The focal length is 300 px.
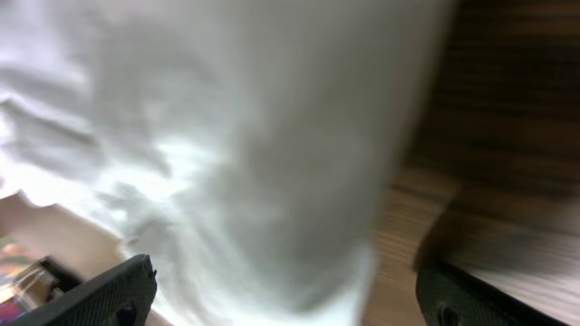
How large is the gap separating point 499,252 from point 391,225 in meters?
0.029

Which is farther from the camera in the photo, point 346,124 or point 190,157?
point 190,157

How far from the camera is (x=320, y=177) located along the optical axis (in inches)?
4.03

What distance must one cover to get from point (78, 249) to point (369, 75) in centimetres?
41.8

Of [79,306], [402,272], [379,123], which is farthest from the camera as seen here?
[402,272]

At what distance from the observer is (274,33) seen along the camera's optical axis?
86 millimetres

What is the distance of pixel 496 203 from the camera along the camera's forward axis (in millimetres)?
75

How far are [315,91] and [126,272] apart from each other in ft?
0.240

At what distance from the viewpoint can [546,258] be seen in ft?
0.246

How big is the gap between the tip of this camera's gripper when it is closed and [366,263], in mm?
34

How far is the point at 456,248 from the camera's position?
8.7 centimetres

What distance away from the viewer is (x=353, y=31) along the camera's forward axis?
74 mm

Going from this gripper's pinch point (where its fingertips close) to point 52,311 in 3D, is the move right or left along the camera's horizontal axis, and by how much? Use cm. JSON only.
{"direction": "left", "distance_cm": 4.7}

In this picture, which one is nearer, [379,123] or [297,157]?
[379,123]

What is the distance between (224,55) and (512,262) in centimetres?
10.7

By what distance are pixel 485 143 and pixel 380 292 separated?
0.072m

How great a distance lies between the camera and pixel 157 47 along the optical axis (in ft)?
0.377

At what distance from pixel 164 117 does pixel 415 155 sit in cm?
10.6

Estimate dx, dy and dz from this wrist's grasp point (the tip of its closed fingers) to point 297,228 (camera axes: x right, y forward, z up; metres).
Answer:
(0.004, 0.027, 0.007)

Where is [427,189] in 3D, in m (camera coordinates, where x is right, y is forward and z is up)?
(0.040, 0.084, -0.008)

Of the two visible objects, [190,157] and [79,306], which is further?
[190,157]

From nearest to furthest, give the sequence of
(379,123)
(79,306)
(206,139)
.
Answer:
(79,306) → (379,123) → (206,139)

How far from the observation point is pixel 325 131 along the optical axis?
0.093 m

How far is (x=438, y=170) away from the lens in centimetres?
7.9

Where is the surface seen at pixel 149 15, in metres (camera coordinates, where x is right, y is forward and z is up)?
(-0.051, 0.109, 0.055)

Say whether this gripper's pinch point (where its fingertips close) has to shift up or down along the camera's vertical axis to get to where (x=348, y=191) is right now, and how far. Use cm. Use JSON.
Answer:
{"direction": "up", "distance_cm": 2.5}

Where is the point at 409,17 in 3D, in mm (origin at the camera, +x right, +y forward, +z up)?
(28, 67, 33)
